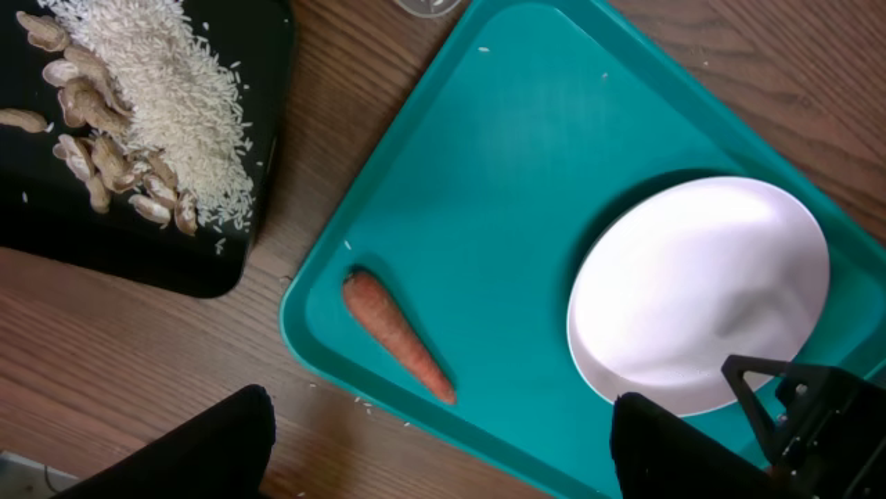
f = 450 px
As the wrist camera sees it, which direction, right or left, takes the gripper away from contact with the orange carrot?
Right

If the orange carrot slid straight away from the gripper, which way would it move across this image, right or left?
Left

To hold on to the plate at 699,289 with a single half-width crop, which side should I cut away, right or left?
Left

